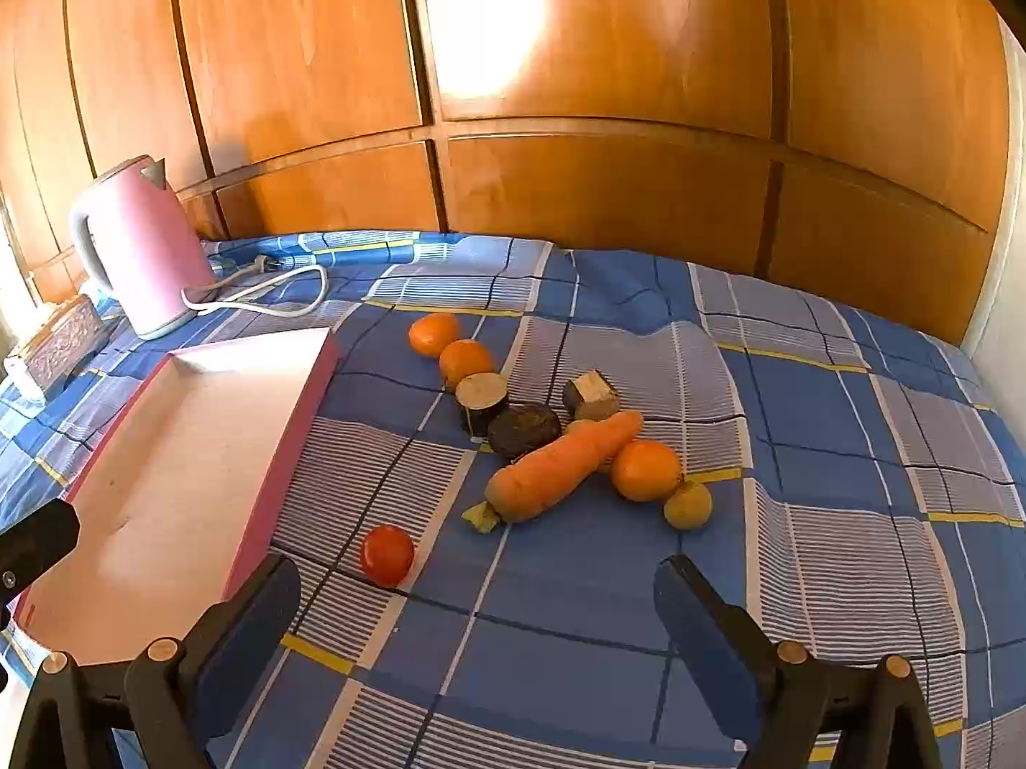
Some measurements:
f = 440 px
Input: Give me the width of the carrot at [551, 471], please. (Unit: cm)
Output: Roughly 2.6 centimetres
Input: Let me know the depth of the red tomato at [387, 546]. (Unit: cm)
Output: Roughly 20.7 centimetres
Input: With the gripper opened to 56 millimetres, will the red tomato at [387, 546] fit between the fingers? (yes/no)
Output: Yes
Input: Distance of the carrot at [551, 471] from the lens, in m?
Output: Roughly 0.224 metres
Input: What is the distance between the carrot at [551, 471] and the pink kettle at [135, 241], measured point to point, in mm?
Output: Roughly 562 millimetres
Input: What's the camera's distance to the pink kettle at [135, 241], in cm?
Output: Roughly 40.0 centimetres
